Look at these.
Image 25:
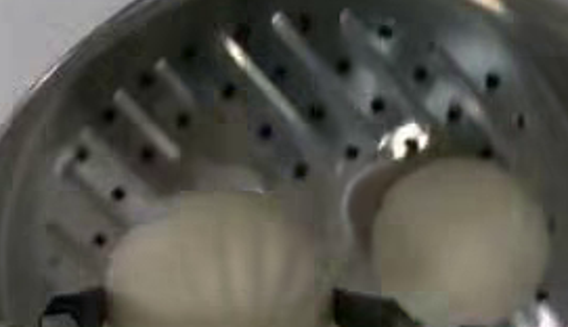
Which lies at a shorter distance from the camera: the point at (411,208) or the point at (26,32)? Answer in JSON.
{"estimate": "point at (411,208)"}
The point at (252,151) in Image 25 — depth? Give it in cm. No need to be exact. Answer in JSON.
{"estimate_cm": 32}
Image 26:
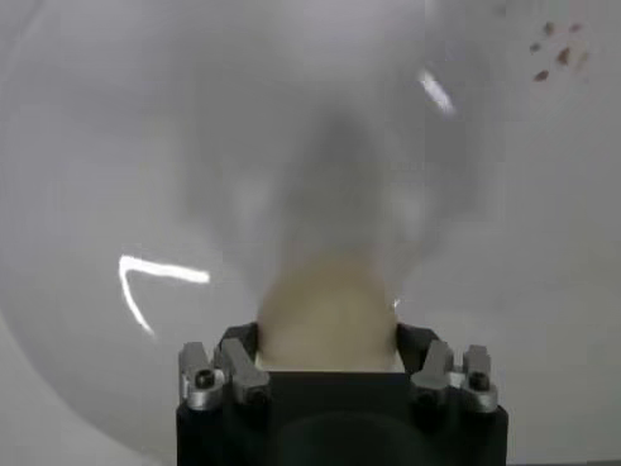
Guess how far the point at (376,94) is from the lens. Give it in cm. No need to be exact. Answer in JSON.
{"estimate_cm": 26}
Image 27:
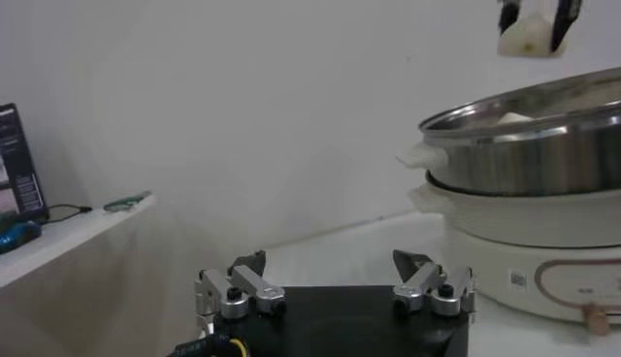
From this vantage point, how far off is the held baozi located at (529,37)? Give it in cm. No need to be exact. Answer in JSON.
{"estimate_cm": 39}
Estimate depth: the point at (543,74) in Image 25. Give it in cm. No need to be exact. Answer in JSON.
{"estimate_cm": 32}
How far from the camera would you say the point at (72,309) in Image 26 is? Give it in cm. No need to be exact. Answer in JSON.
{"estimate_cm": 25}
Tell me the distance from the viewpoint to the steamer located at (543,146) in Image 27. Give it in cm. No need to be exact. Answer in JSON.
{"estimate_cm": 28}
